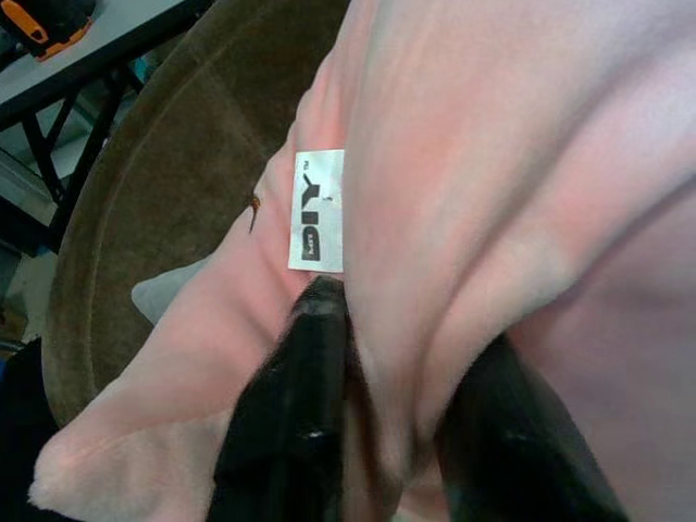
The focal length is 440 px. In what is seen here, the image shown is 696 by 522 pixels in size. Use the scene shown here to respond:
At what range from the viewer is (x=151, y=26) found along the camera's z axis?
512 mm

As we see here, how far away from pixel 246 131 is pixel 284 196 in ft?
1.01

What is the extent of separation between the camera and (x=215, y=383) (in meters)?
0.10

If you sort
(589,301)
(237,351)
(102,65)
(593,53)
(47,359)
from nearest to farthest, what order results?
(593,53)
(589,301)
(237,351)
(47,359)
(102,65)

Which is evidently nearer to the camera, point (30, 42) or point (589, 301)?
point (589, 301)

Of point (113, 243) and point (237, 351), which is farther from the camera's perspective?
point (113, 243)

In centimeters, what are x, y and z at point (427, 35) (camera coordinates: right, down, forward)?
(1.3, -3.7, 7.2)

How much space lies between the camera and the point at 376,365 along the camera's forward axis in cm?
7.0

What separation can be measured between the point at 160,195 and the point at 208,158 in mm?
57

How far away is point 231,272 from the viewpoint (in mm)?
140

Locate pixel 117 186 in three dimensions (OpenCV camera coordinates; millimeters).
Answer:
(-219, -71, 427)

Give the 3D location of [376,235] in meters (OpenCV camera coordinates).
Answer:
(0.005, -0.004, 0.074)

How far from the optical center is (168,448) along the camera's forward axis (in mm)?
79

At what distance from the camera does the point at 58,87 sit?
55.8 centimetres

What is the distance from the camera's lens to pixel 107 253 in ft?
1.37

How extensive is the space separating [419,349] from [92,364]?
42.4 cm

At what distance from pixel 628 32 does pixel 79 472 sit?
4.09 inches

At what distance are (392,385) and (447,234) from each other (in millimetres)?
25

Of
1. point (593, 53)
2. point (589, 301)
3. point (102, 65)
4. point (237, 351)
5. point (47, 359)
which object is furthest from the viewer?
point (102, 65)

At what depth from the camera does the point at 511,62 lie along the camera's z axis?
6.4cm

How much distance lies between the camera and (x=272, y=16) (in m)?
0.41

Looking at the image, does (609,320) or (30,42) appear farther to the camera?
(30,42)
